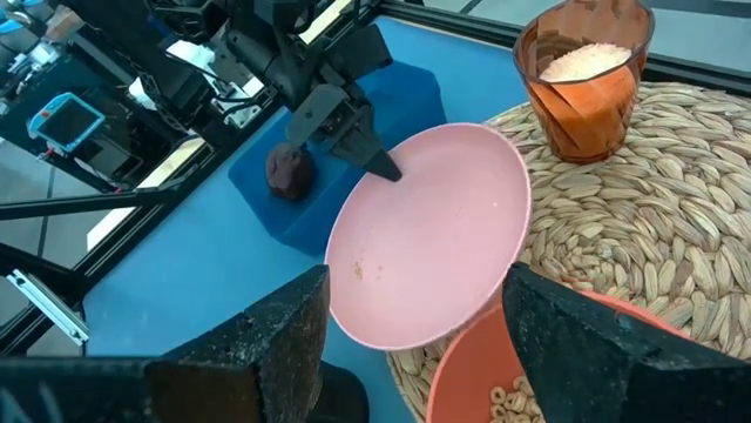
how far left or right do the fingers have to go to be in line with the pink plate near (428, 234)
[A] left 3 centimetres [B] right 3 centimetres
[B] right 3 centimetres
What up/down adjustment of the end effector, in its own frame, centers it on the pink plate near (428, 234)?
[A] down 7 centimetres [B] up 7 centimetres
[A] down 7 centimetres
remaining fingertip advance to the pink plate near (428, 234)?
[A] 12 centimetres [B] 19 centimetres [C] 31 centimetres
[B] 19 centimetres
